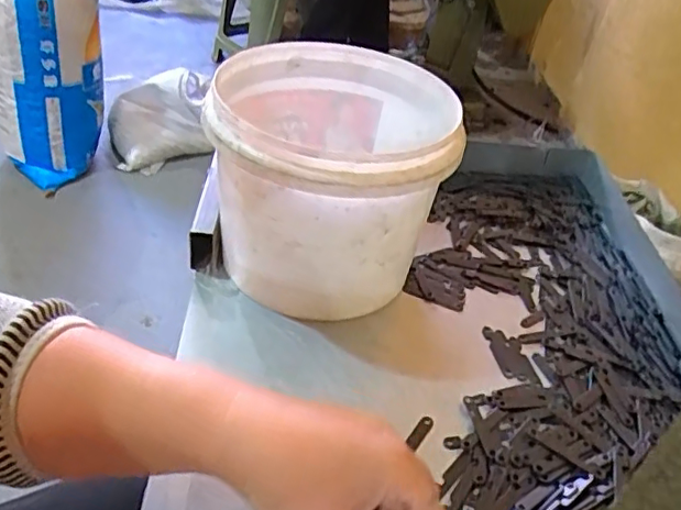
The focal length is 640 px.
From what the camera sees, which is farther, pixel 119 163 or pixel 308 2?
pixel 308 2

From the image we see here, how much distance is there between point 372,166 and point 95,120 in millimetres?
1715

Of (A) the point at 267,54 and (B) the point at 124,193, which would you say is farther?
(B) the point at 124,193

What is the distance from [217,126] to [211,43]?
2.510 meters

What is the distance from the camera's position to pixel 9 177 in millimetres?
1968

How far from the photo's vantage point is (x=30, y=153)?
1835 millimetres

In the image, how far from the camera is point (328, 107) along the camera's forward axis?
22.34 inches

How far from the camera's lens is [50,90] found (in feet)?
5.757

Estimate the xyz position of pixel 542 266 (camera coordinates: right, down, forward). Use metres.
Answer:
(0.185, 0.011, 0.590)

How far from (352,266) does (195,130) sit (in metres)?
1.662

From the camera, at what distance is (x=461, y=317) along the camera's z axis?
1.743ft

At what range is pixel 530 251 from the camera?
606mm

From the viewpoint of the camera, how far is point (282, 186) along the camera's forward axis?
0.412 metres

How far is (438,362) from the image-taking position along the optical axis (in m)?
0.492

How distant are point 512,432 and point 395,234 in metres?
0.157

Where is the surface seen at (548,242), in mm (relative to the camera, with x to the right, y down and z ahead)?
(199, -12, 617)

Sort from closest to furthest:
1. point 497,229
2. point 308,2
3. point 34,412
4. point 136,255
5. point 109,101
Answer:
1. point 34,412
2. point 497,229
3. point 136,255
4. point 109,101
5. point 308,2

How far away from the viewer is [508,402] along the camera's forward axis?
46.0 cm

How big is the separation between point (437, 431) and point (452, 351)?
0.283ft

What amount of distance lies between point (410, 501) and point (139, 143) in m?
1.921

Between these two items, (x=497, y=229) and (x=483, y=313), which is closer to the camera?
(x=483, y=313)

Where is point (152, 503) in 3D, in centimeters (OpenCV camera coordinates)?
(-10.7, 14.2, 36.3)

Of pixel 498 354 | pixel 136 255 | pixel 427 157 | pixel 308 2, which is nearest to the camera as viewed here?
pixel 427 157
